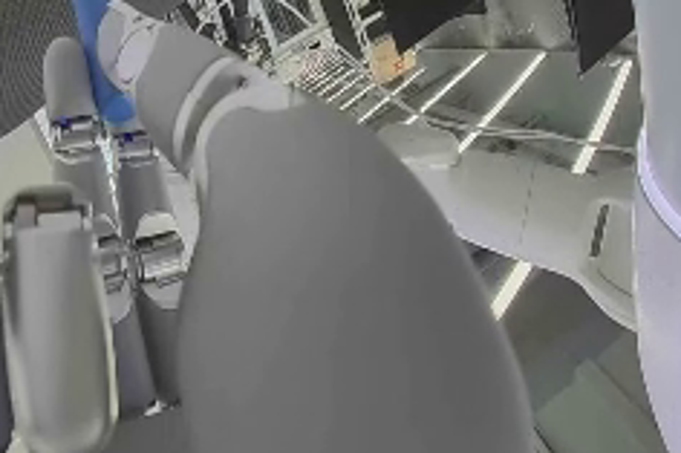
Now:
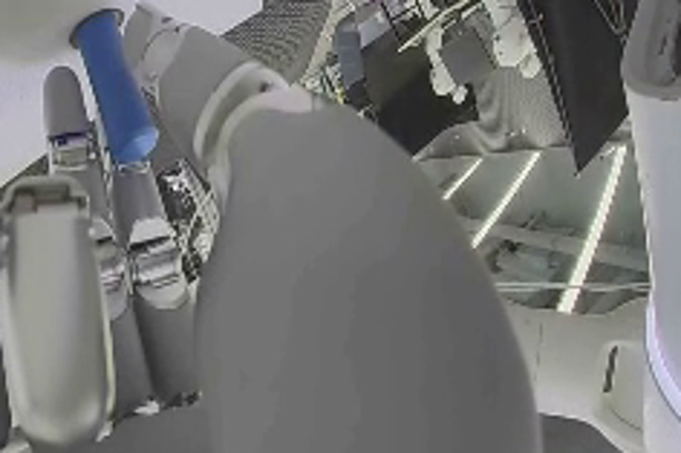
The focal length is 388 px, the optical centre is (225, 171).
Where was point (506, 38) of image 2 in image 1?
out of view
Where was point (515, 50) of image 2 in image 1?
out of view
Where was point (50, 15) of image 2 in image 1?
out of view
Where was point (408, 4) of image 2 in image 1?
out of view
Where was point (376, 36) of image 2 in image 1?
out of view
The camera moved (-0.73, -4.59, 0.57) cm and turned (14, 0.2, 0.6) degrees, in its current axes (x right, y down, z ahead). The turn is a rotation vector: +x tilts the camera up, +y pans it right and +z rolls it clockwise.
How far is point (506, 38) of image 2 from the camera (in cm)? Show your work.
Same point in image 1: out of view, so can't triangulate
Depth ≈ 189.2 cm
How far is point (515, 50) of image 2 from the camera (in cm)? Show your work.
Same point in image 1: out of view, so can't triangulate
Depth ≈ 189.1 cm
